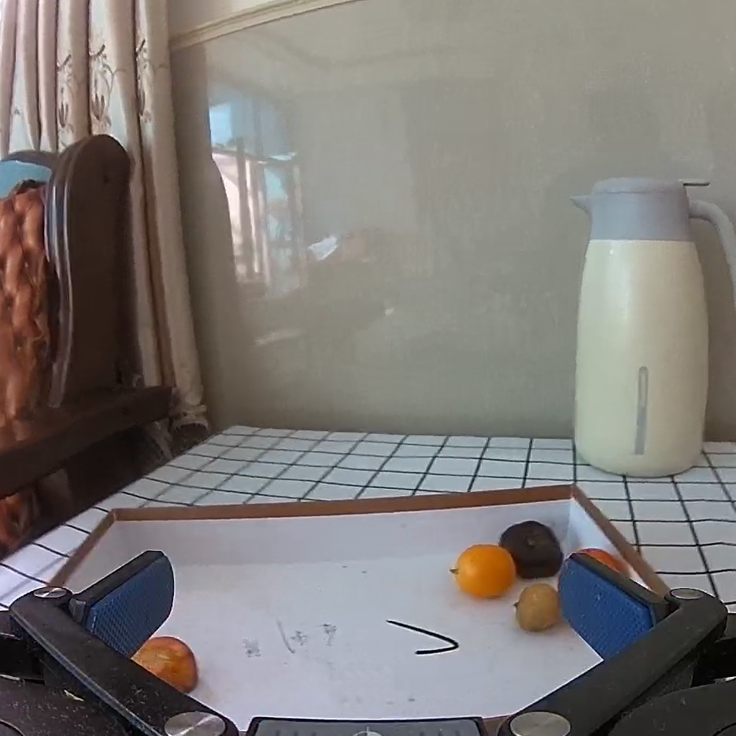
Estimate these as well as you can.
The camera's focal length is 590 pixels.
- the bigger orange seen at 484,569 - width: 3.8cm
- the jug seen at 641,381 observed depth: 47.7cm
